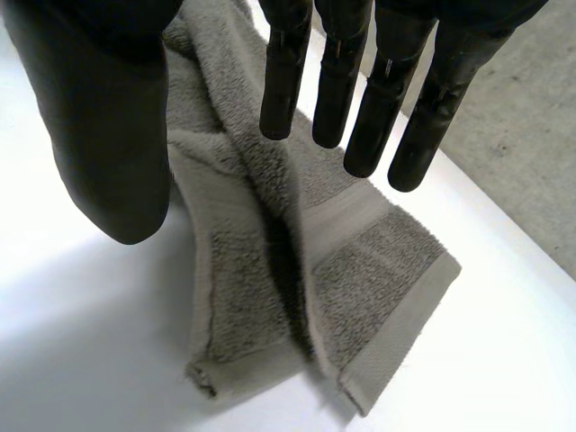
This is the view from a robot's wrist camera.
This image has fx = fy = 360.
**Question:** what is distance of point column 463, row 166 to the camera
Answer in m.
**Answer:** Roughly 0.677 m.

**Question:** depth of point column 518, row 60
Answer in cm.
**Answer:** It's about 59.7 cm away.

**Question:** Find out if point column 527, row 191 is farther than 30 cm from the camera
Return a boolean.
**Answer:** True

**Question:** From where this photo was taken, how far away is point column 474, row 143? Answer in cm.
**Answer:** 66.0 cm or so.

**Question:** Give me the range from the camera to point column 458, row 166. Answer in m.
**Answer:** The camera is 0.682 m from point column 458, row 166.

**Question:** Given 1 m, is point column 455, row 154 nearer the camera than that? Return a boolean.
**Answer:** True

